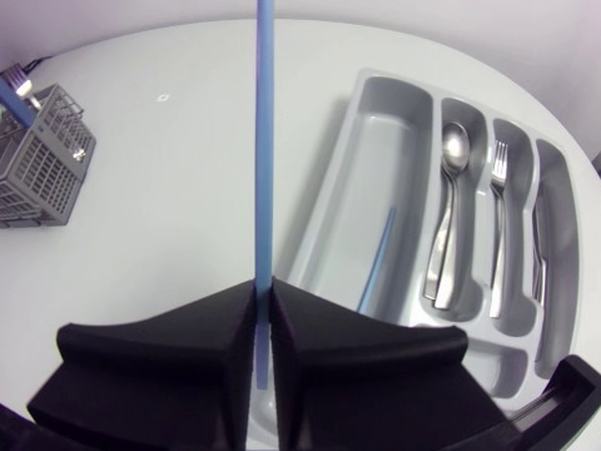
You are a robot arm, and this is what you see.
Find the depth of the fork located at [498, 206]. Use cm.
=> 26.1
For the log: distance between the fork located at [498, 206] and the spot at [109, 119]? Use cm.
=> 54.2
Could you check if the organizer located at [403, 138] is closer to the camera than 10 centimeters? Write 1 for yes and 0 for no.
=> 0
Depth of the spoon located at [451, 212] from the viewer? Use cm.
=> 25.4
Checking: how far is the spot at [433, 23] from my camera right now? Use cm.
=> 39.5
Report the depth value at the spot at [441, 199]. Use cm.
=> 26.4
How much larger is the depth of the spot at [92, 115] than that of the spot at [99, 193]? Use cm.
=> 7.0
